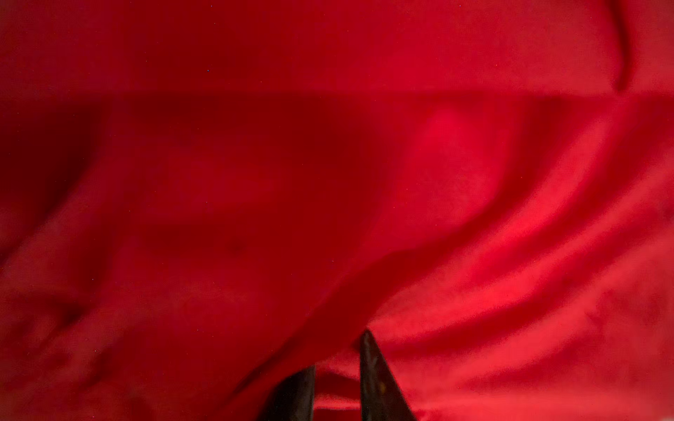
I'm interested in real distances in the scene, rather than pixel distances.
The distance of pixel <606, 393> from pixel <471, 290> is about 7.8cm.
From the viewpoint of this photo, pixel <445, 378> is 10.1cm away.
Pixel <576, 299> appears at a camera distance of 9.8cm.
